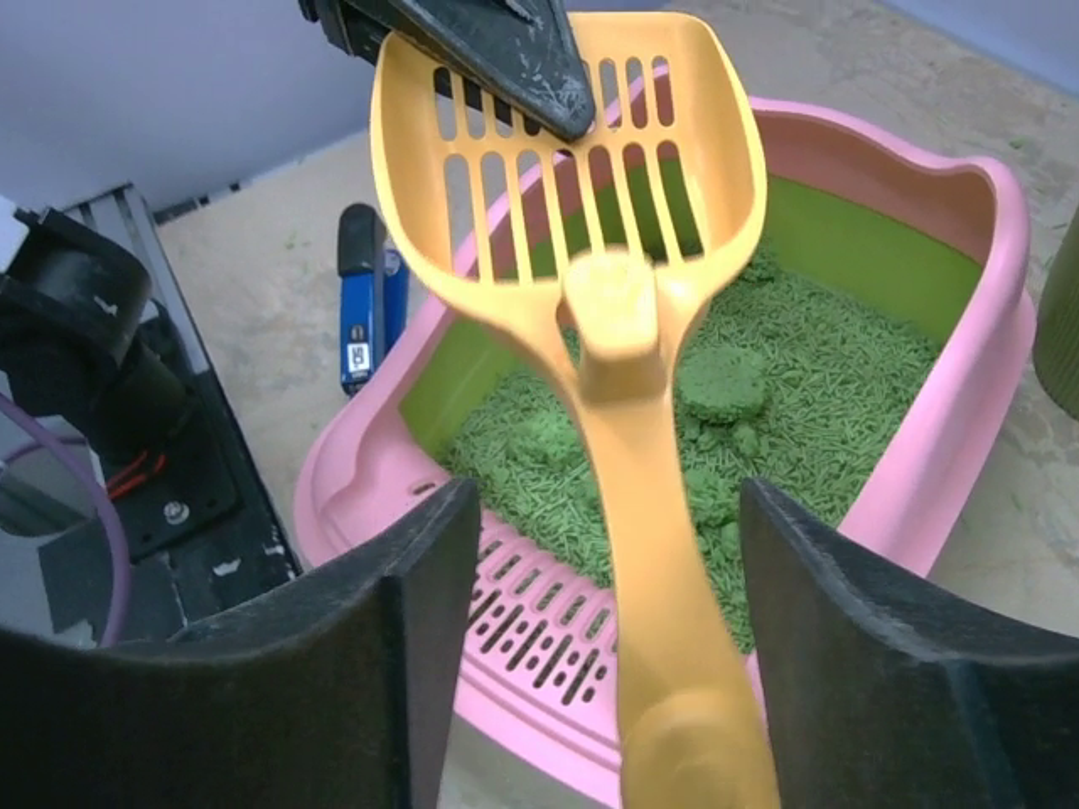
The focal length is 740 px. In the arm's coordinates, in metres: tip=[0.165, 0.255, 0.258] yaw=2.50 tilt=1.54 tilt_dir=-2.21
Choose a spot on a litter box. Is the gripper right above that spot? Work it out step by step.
Litter box: pixel (899, 223)
Where the gripper would land: (609, 491)
Offset right in the image ≈ 0.145 m
Offset up in the image ≈ 0.257 m
Image right, in the arm's axes = (cos(yaw), sin(yaw)) = (cos(2.50), sin(2.50)) = (-0.801, 0.598)
Image up, in the arm's axes = (-sin(yaw), cos(yaw)) = (-0.598, -0.801)
Move = offset right × image right + offset up × image up = 0.145 × (-0.801, 0.598) + 0.257 × (-0.598, -0.801) = (-0.270, -0.119) m
Target = tip + move = (0.165, 0.255) + (-0.270, -0.119) = (-0.105, 0.136) m
Distance to move = √((-0.270)² + (-0.119)²) = 0.295 m
Lined up (within 0.02 m)? 0.295 ≥ 0.02, so no
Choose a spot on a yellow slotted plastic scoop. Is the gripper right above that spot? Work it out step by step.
Yellow slotted plastic scoop: pixel (641, 295)
Where the gripper would land: (609, 491)
Offset right in the image ≈ 0.009 m
Offset up in the image ≈ 0.026 m
Image right, in the arm's axes = (cos(yaw), sin(yaw)) = (cos(2.50), sin(2.50)) = (-0.801, 0.598)
Image up, in the arm's axes = (-sin(yaw), cos(yaw)) = (-0.598, -0.801)
Move = offset right × image right + offset up × image up = 0.009 × (-0.801, 0.598) + 0.026 × (-0.598, -0.801) = (-0.023, -0.015) m
Target = tip + move = (0.165, 0.255) + (-0.023, -0.015) = (0.142, 0.240) m
Distance to move = √((-0.023)² + (-0.015)²) = 0.027 m
Lined up (within 0.02 m)? 0.027 ≥ 0.02, so no
